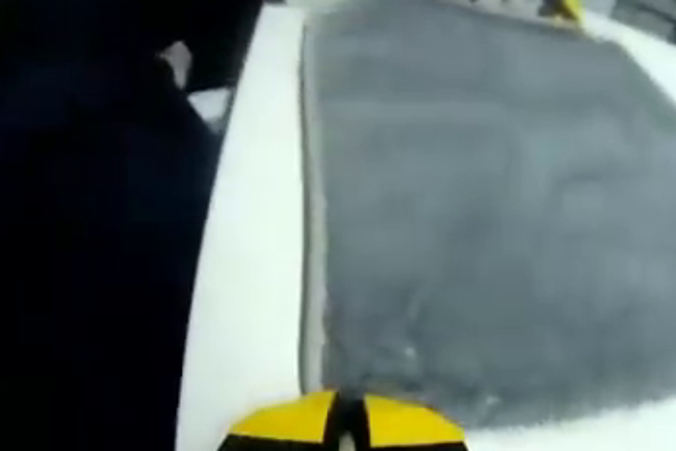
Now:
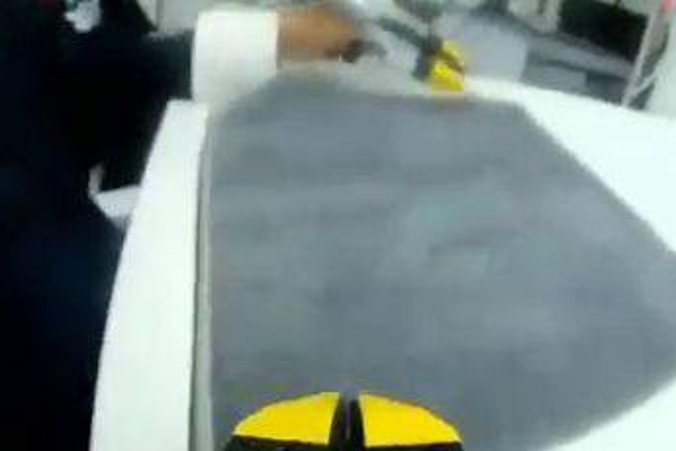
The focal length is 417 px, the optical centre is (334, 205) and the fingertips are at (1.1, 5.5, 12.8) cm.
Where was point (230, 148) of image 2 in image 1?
[334, 56]
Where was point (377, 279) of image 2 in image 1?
[492, 207]
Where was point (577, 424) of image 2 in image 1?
[658, 390]
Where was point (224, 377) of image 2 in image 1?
[339, 311]
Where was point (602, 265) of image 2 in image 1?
out of view
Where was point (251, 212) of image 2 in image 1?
[362, 125]
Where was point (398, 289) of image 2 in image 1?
[513, 220]
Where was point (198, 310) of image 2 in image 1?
[310, 229]
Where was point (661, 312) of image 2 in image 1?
out of view
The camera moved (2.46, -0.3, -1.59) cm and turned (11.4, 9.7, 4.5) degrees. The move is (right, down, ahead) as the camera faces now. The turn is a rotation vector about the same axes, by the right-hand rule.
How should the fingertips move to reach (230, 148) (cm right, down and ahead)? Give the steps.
In image 1: (334, 56)
Lens distortion: too large to triangulate
Depth: about 29.9 cm
Right of the camera: about -7.7 cm
Down from the camera: about -4.3 cm
Offset = (right, down, depth) - fingertips = (-7.7, -4.3, 29.9) - (1.1, 5.5, 12.8) = (-8.8, -9.8, 17.1) cm
Would the fingertips close on that exact spot? no
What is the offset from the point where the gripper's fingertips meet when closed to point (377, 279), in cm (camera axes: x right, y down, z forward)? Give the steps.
In image 1: (492, 207)
Lens distortion: too large to triangulate
Depth: about 20.1 cm
Right of the camera = (x - centre x) * depth / focal length = (377 - 334) * 20.1 / 417 = 2.1 cm
Down from the camera = (y - centre y) * depth / focal length = (279 - 205) * 20.1 / 417 = 3.6 cm
Offset = (right, down, depth) - fingertips = (2.1, 3.6, 20.1) - (1.1, 5.5, 12.8) = (1.0, -1.9, 7.3) cm
Would the fingertips close on that exact spot? no
